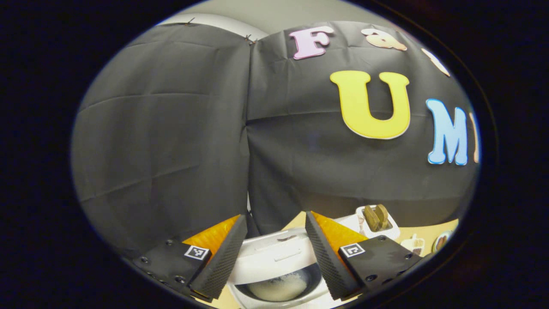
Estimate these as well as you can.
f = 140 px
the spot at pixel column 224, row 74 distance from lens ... 15.0 in.
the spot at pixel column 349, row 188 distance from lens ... 12.4 in.
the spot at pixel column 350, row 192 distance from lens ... 12.5 in.
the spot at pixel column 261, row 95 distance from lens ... 18.2 in.
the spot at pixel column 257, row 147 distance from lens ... 19.5 in.
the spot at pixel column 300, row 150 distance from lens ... 15.4 in.
